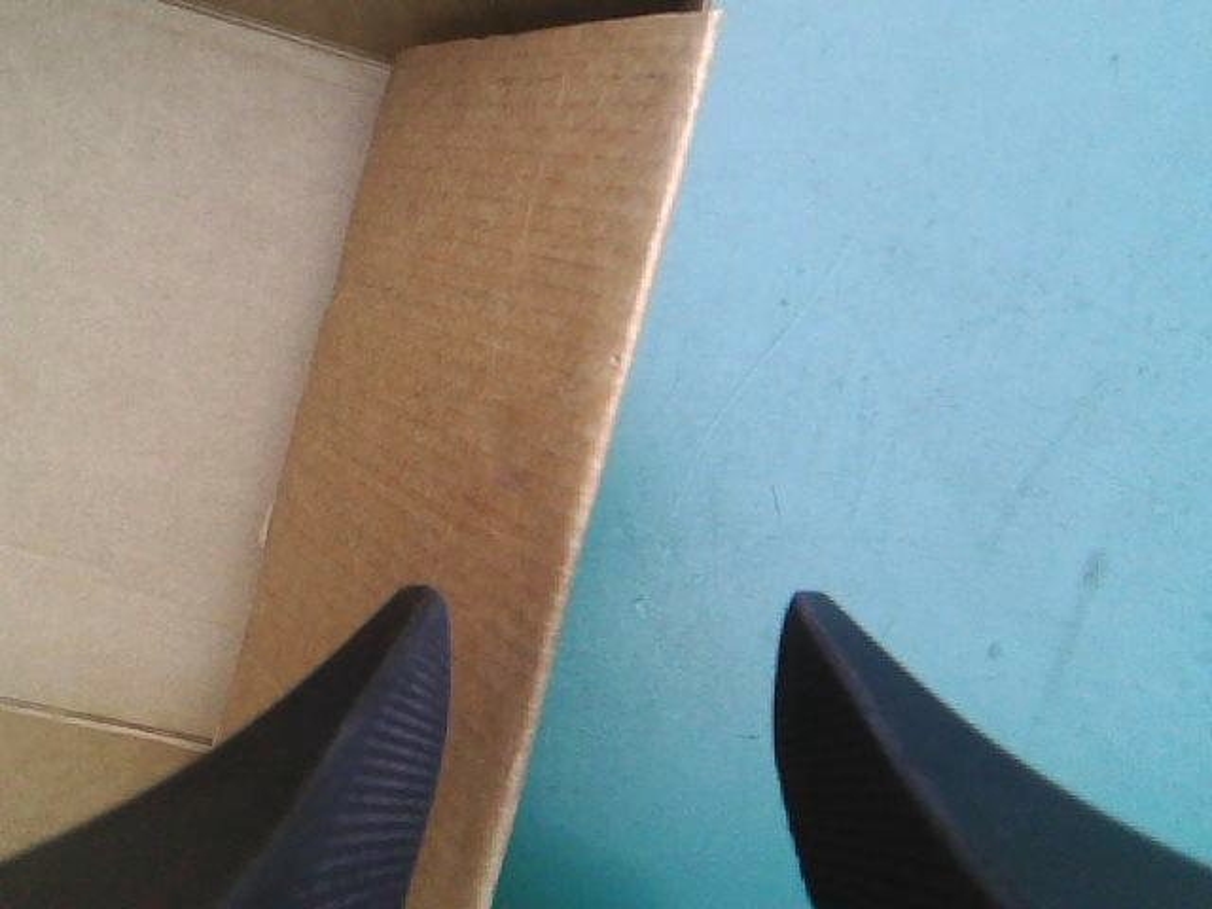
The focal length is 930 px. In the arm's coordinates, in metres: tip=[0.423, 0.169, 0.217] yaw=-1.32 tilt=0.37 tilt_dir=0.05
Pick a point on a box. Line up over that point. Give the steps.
Box: pixel (250, 449)
Going straight down, the gripper lands at: (569, 529)
Error right in the picture ≈ -0.082 m
Error up in the picture ≈ 0.020 m
Picture right, in the arm's axes = (cos(yaw), sin(yaw)) = (cos(-1.32), sin(-1.32)) = (0.248, -0.969)
Picture up, in the arm's axes = (-sin(yaw), cos(yaw)) = (0.969, 0.248)
Move = error right * picture right + error up * picture up = -0.082 * (0.248, -0.969) + 0.020 * (0.969, 0.248) = (-0.001, 0.084) m
Target = tip + move = (0.423, 0.169) + (-0.001, 0.084) = (0.422, 0.253) m
Length of the move = sqrt((-0.001)^2 + 0.084^2) = 0.084 m
Already lined up (within 0.02 m)? 0.084 >= 0.02, so no
